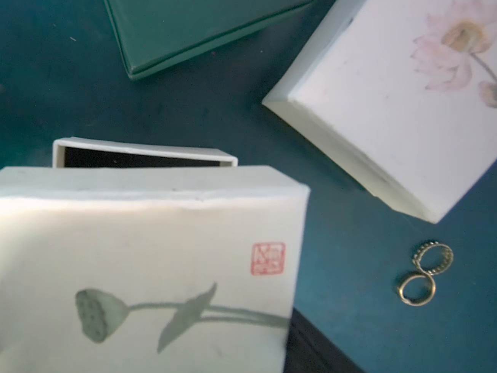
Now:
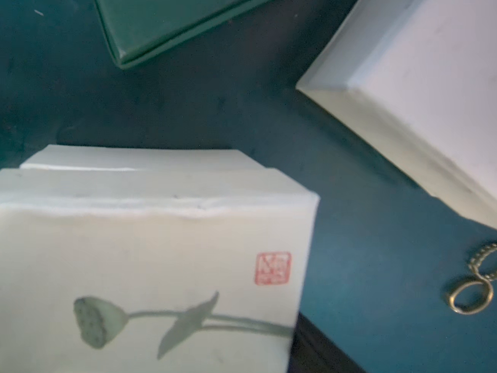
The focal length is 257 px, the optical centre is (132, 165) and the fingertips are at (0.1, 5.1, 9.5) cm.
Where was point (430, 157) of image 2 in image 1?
[361, 160]
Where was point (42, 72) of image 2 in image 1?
[71, 82]
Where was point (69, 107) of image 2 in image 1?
[89, 109]
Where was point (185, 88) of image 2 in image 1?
[178, 100]
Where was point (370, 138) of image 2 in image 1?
[320, 145]
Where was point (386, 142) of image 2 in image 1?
[330, 148]
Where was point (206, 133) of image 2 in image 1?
[194, 136]
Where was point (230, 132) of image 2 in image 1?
[212, 136]
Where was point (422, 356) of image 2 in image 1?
[382, 347]
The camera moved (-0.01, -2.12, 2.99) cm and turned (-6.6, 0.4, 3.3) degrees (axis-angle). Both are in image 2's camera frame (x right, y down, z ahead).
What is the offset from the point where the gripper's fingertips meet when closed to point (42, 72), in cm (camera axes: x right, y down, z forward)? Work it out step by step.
In image 1: (71, 82)
Lens distortion: small
Without the rotation = (71, 82) rotated by (6.6, -0.4, -3.3) degrees = (61, 52)
Disparity in y = 52 − 72 = -20 px
Pixels from centre = 52 − 165 = -113 px
Depth = (focal length × move down − pixels from centre × move ahead) ÷ disparity = (257 × (-2.12) − (-113) × 2.99) ÷ (-20) = (-544.84 − (-337.87)) ÷ (-20) = -206.97 ÷ (-20) = 10.3 cm
Right of the camera ≈ -3.6 cm
Down from the camera ≈ -3.4 cm
From the fingertips = (right, down, depth) − fingertips = (-3.6, -3.4, 10.3) − (0.1, 5.1, 9.5) = (-3.7, -8.5, 0.8) cm
Between the fingers? no
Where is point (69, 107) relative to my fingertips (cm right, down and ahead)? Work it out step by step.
In image 1: (89, 109)
Lens distortion: small
Without the rotation = (89, 109) rotated by (6.6, -0.4, -3.3) degrees = (82, 80)
Disparity in y = 80 − 107 = -27 px
Pixels from centre = 80 − 165 = -85 px
Depth = (focal length × move down − pixels from centre × move ahead) ÷ disparity = (257 × (-2.12) − (-85) × 2.99) ÷ (-27) = (-544.84 − (-254.15)) ÷ (-27) = -290.69 ÷ (-27) = 10.8 cm
Right of the camera = (x − centre x) × depth ÷ focal length = (69 − 132) × 10.8 ÷ 257 = -2.6 cm
Down from the camera = (y − centre y) × depth ÷ focal length = (107 − 165) × 10.8 ÷ 257 = -2.4 cm
From the fingertips = (right, down, depth) − fingertips = (-2.6, -2.4, 10.8) − (0.1, 5.1, 9.5) = (-2.7, -7.5, 1.3) cm
Between the fingers? no
